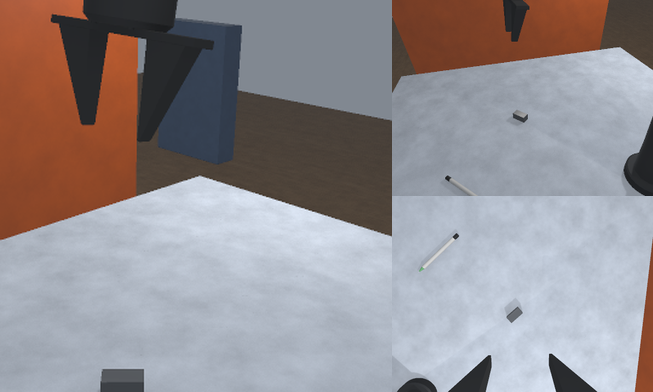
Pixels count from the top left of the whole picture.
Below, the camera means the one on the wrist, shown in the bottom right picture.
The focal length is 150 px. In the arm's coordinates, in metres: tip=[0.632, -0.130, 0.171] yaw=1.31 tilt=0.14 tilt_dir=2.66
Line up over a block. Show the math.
Block: pixel (514, 314)
Spot straight below the gripper: (516, 313)
Error right in the image ≈ -0.004 m
Error up in the image ≈ -0.003 m
Image right, in the arm's axes = (cos(yaw), sin(yaw)) = (cos(1.31), sin(1.31)) = (0.258, 0.966)
Image up, in the arm's axes = (-sin(yaw), cos(yaw)) = (-0.966, 0.258)
Move = error right × image right + error up × image up = -0.004 × (0.258, 0.966) + (-0.003) × (-0.966, 0.258) = (0.002, -0.005) m
Target = tip + move = (0.632, -0.130) + (0.002, -0.005) = (0.634, -0.135) m
Distance to move = √(0.002² + (-0.005)²) = 0.005 m
Lined up already (within 0.02 m)? 0.005 < 0.02, so yes
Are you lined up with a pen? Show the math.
Pen: pixel (439, 252)
Spot straight below the gripper: (516, 313)
Error right in the image ≈ -0.175 m
Error up in the image ≈ 0.144 m
Image right, in the arm's axes = (cos(yaw), sin(yaw)) = (cos(1.31), sin(1.31)) = (0.258, 0.966)
Image up, in the arm's axes = (-sin(yaw), cos(yaw)) = (-0.966, 0.258)
Move = error right × image right + error up × image up = -0.175 × (0.258, 0.966) + 0.144 × (-0.966, 0.258) = (-0.184, -0.132) m
Target = tip + move = (0.632, -0.130) + (-0.184, -0.132) = (0.448, -0.262) m
Distance to move = √((-0.184)² + (-0.132)²) = 0.226 m
Lined up (within 0.02 m)? 0.226 ≥ 0.02, so no
